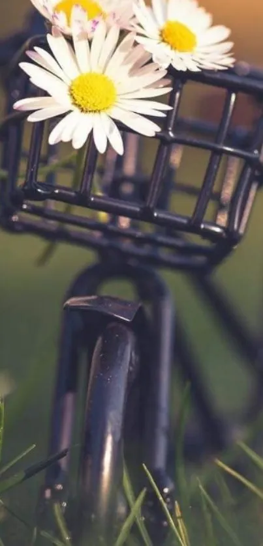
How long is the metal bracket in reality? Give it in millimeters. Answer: 12mm.
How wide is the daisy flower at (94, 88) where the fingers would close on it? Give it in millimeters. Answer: 21mm.
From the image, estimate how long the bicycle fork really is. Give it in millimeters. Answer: 45mm.
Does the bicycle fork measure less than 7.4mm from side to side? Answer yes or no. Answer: No.
